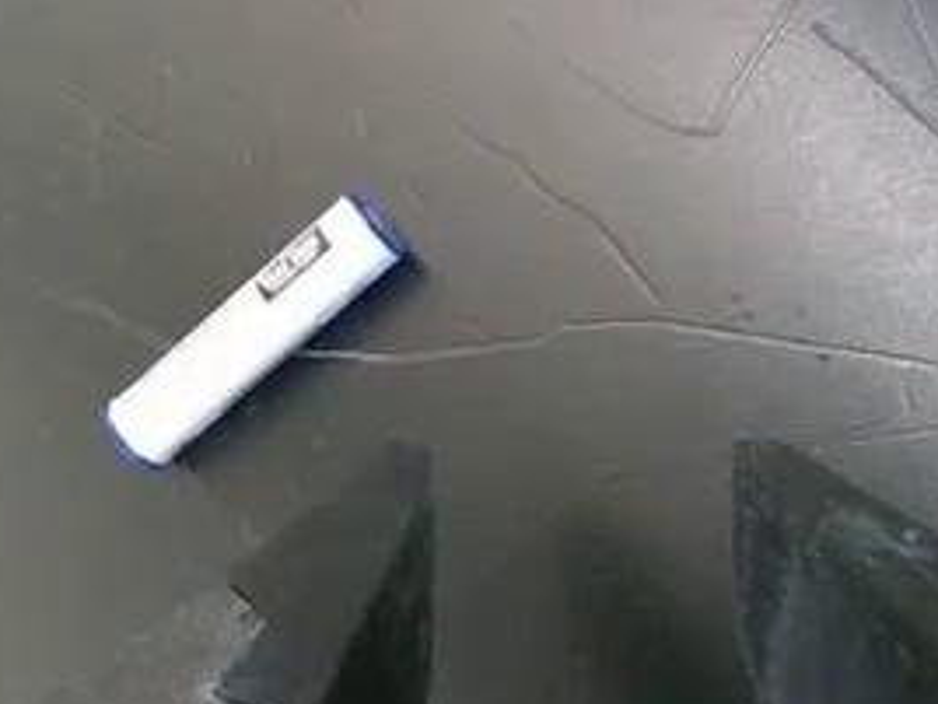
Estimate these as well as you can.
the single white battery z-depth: 14 centimetres
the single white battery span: 4 centimetres
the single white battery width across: 1 centimetre
